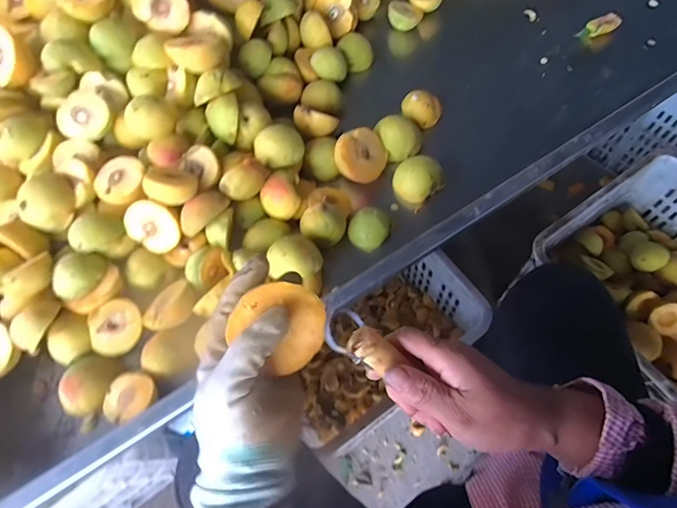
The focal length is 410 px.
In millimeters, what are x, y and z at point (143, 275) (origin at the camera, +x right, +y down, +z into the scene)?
(-238, 27, 527)

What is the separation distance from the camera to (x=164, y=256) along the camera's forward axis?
527mm

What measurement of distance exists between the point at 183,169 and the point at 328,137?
0.204m

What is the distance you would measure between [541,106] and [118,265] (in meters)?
0.672

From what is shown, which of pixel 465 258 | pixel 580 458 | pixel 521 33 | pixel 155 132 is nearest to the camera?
pixel 580 458

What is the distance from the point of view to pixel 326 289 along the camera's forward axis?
0.543 metres

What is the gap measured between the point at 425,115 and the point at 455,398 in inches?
18.53

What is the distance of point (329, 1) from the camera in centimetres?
70.2

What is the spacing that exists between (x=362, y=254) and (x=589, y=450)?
349mm

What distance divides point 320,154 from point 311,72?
0.157 metres

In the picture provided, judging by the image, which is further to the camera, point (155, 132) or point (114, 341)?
point (155, 132)

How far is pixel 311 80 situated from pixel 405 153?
0.204m

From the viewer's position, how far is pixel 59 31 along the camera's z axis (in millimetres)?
574

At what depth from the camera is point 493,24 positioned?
756 millimetres

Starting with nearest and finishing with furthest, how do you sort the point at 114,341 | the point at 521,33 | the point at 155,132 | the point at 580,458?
the point at 580,458 → the point at 114,341 → the point at 155,132 → the point at 521,33

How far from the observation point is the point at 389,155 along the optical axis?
1.916 ft

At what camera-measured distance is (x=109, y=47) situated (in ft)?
1.878

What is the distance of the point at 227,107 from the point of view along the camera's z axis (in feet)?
1.783

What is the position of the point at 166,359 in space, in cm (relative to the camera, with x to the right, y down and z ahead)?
(-19.0, 11.8, 47.6)

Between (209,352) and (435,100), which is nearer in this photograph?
(209,352)

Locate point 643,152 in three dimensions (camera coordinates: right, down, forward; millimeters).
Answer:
(725, -241, 910)

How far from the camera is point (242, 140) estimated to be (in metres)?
0.569

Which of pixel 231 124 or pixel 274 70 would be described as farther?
pixel 274 70
